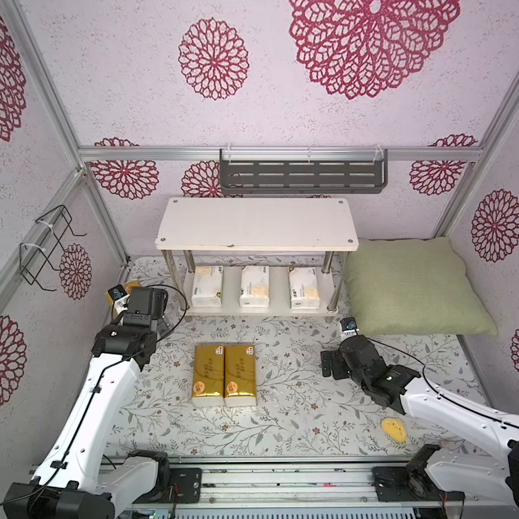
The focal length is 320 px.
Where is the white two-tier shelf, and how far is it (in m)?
(238, 257), 1.249 m
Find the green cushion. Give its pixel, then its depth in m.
(397, 287), 0.982 m
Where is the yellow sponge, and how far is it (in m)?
(395, 428), 0.820 m
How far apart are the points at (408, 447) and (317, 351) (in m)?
0.337
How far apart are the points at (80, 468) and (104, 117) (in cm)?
87.0
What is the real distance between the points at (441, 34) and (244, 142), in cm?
53.5
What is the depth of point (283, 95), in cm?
85.2
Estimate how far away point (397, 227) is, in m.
1.191
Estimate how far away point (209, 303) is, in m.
0.991
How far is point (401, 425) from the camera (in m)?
0.825
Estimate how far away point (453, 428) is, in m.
0.521
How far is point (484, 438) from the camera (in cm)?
47.4
